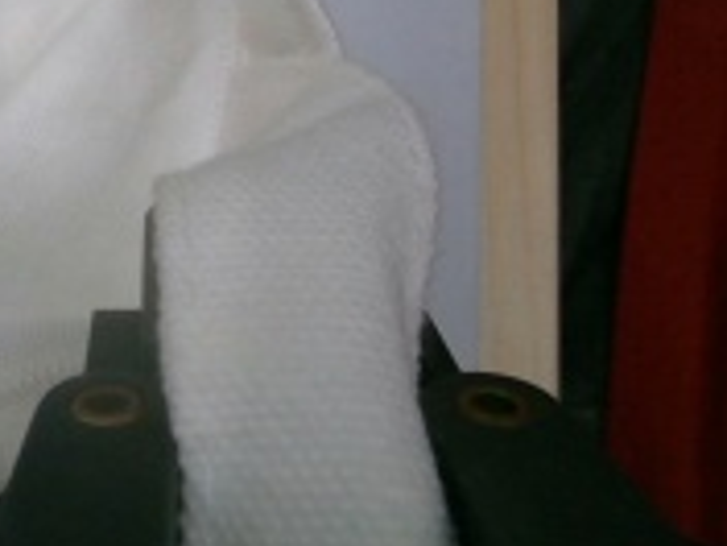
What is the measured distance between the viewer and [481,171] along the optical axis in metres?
0.15

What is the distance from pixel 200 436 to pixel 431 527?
19 mm

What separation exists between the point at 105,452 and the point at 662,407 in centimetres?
18.0

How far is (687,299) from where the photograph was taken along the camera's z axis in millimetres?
234

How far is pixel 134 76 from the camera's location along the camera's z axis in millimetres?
141

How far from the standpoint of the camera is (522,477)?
2.86 inches

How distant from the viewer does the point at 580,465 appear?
0.07m

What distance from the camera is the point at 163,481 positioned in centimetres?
6.7

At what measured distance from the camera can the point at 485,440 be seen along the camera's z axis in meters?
0.08

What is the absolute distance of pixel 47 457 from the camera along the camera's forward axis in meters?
0.07

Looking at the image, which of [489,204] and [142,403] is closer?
[142,403]

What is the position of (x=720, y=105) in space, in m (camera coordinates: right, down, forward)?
(0.089, -0.044, 0.252)

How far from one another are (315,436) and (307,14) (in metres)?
0.09

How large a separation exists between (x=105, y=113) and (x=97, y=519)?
8.9 cm

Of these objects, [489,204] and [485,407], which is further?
[489,204]

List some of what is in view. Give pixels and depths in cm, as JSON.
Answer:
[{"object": "white woven strap", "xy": [303, 502], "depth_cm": 7.1}]

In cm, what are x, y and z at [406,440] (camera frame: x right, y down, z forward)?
(0.3, 1.3, 7.5)
